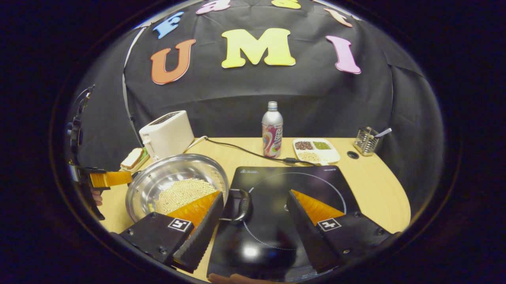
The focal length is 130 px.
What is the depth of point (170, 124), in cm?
37.3
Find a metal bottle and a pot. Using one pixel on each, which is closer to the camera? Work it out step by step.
Metal bottle: at (272, 130), depth ≈ 37.7 cm
Pot: at (169, 178), depth ≈ 29.5 cm
Depths: 29.5 < 37.7
Closer: pot
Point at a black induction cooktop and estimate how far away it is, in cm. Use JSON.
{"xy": [300, 184], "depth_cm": 26.4}
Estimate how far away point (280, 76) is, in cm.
51.3
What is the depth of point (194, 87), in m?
0.539
